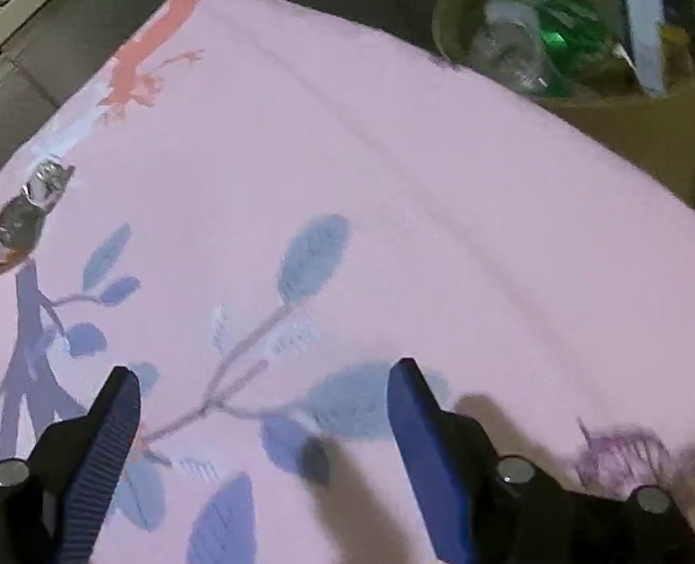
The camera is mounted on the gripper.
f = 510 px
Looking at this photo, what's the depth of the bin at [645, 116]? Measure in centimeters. Measured from the camera, the bin at [645, 116] is 20.3 centimeters away.
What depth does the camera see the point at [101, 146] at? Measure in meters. The camera sees the point at [101, 146] at a depth of 0.336 meters.
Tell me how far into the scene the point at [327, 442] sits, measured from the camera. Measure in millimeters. From the lens, the point at [327, 442] is about 161 millimeters away.
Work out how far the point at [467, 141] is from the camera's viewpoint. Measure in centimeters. From the viewpoint of this photo, the point at [467, 141] is 19.0 centimeters away.
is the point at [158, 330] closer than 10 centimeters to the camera No.
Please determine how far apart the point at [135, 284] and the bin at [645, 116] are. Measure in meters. A string stretched from the point at [135, 284] to the bin at [645, 116] would measure 0.266 meters.
